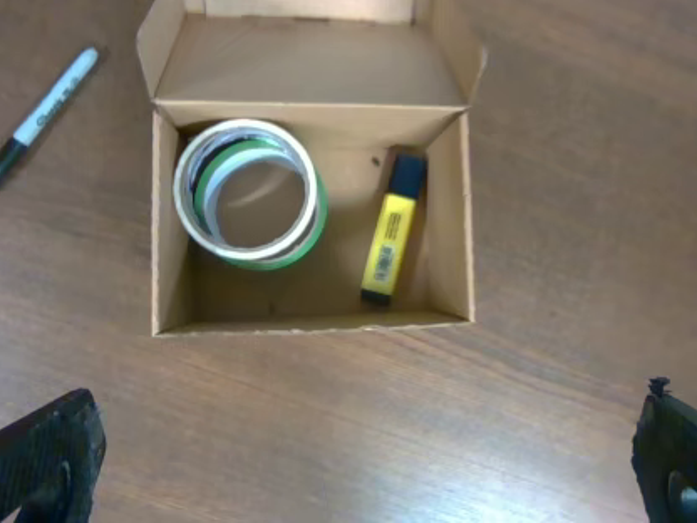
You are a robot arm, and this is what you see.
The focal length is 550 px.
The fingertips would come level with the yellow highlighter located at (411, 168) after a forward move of 33.4 cm.
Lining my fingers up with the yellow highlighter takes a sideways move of 3.0 cm to the right.
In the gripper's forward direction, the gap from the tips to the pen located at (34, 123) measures 31.8 cm.
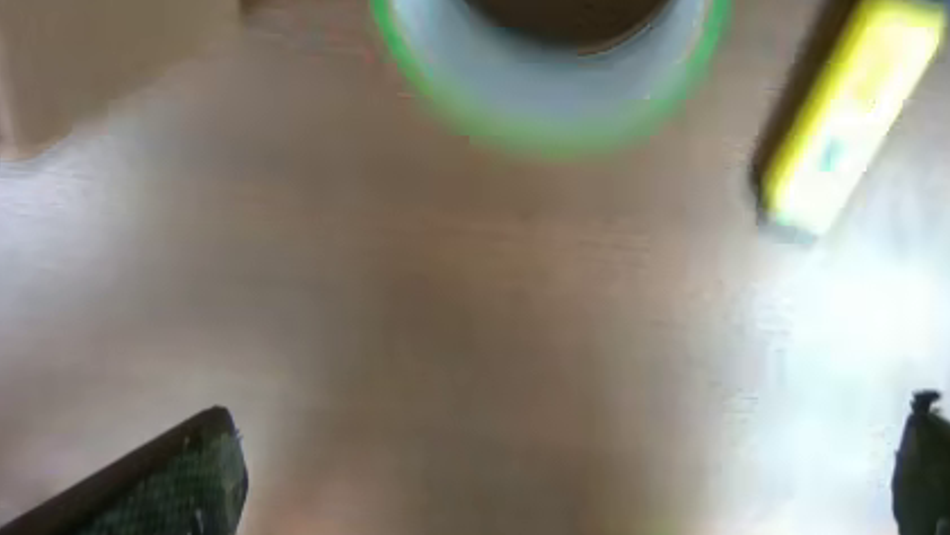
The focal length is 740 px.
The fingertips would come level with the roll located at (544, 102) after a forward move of 13.5 cm.
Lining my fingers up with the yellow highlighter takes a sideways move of 9.3 cm to the right.
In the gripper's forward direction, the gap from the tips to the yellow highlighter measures 14.1 cm.
